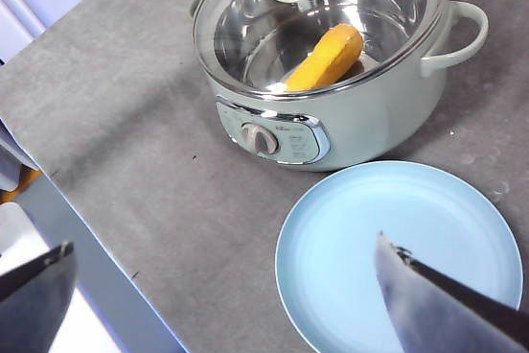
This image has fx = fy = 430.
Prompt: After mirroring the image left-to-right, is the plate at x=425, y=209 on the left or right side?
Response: Left.

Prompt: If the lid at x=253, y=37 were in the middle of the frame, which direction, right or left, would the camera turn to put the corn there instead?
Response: Right.

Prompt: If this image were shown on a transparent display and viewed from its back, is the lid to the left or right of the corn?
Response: Right.

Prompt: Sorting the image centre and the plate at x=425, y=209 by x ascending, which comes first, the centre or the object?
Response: The centre.

